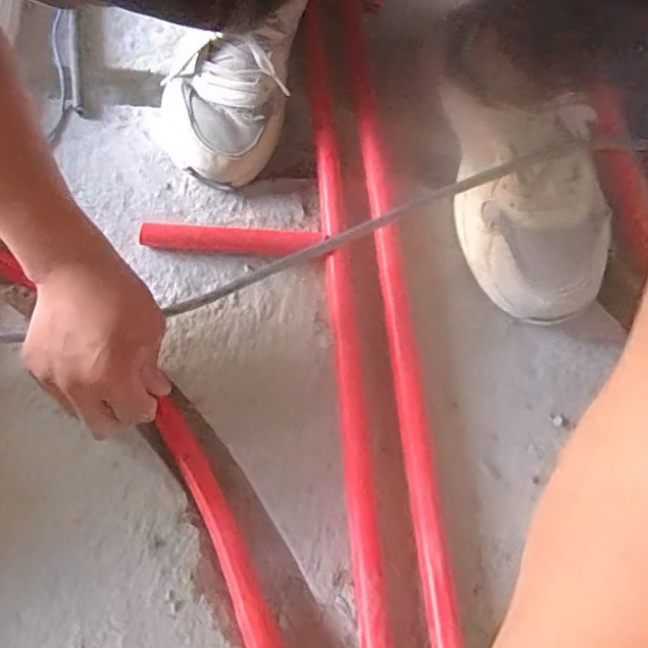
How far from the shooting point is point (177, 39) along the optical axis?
1.790 ft

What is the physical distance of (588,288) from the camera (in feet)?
1.575

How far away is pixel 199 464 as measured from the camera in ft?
1.450

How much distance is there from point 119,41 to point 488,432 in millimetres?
499

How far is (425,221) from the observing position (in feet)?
1.678

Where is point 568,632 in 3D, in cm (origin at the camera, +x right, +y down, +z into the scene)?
(9.6, 12.2, 27.9)

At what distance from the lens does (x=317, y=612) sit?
1.464ft

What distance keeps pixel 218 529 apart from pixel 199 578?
0.034 m

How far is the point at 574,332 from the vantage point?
52.7 centimetres

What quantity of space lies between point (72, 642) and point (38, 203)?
0.297 m

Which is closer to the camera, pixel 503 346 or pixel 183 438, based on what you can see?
pixel 183 438

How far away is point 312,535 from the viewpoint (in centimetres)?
44.6

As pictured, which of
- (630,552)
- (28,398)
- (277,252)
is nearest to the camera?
(630,552)

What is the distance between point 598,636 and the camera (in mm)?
266

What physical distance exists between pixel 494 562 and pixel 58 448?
328 millimetres

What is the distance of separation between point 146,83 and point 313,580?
46.3 cm

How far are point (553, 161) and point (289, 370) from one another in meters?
0.255

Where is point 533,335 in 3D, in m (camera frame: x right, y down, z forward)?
(0.166, 0.003, 0.519)

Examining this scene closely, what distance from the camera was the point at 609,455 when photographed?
0.273 metres

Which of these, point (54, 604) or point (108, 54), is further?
point (108, 54)

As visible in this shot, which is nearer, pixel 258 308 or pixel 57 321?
pixel 57 321

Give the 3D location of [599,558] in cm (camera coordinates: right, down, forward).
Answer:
(10.6, 9.0, 27.1)

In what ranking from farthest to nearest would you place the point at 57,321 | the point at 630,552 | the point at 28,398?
the point at 28,398 → the point at 57,321 → the point at 630,552
